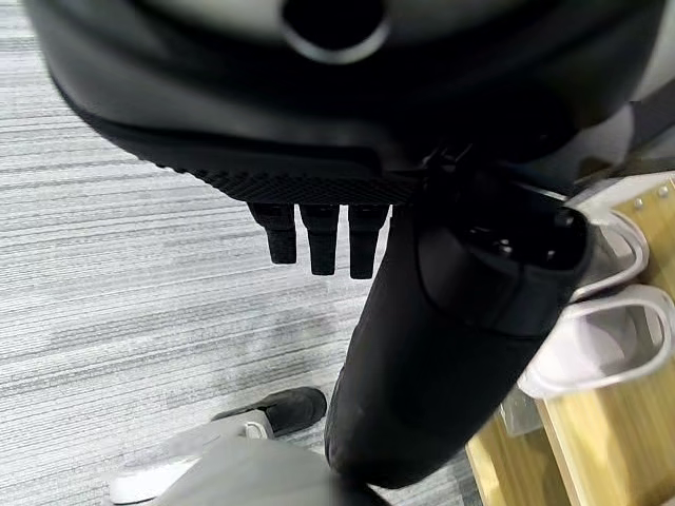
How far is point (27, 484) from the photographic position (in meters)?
0.422

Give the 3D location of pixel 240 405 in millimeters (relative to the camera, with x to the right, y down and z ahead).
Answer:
(-175, 219, 498)

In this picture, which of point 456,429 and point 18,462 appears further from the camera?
point 18,462

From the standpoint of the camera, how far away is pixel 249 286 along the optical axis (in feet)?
1.771

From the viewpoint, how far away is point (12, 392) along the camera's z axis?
1.447 ft

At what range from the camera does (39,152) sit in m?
0.523

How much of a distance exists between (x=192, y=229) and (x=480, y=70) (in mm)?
578

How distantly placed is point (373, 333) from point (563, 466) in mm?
382

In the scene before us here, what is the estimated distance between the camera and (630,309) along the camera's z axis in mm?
330

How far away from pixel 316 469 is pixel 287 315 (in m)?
0.453

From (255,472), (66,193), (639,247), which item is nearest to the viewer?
(255,472)

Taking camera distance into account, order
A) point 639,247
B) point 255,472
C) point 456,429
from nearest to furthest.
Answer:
point 456,429
point 255,472
point 639,247

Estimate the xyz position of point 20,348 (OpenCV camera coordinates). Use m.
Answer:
(-0.482, 0.121, 0.455)

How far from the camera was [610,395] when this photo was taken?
0.340 metres

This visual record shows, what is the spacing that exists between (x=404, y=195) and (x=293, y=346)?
0.500 meters

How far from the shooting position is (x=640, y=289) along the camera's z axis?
326 millimetres

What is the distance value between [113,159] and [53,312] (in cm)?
26.4

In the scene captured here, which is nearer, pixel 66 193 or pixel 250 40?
pixel 250 40

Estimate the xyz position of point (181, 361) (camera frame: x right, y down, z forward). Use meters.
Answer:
(-0.266, 0.149, 0.495)

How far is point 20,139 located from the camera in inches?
20.60

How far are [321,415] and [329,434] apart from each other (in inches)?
18.04

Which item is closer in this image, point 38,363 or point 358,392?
point 358,392

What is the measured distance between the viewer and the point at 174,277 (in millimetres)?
518
